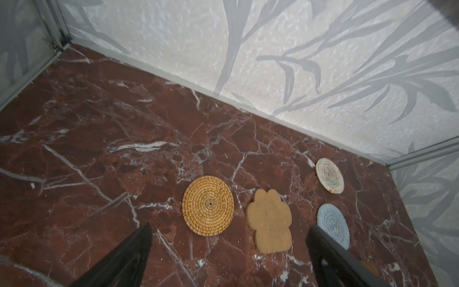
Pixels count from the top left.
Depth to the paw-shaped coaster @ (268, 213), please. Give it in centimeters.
approx. 36.0 centimeters
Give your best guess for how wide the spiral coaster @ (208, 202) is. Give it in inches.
approx. 4.1 inches
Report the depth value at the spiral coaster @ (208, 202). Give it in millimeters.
approx. 322 millimeters
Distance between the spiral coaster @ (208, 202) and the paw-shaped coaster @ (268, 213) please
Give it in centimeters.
approx. 14.0 centimeters
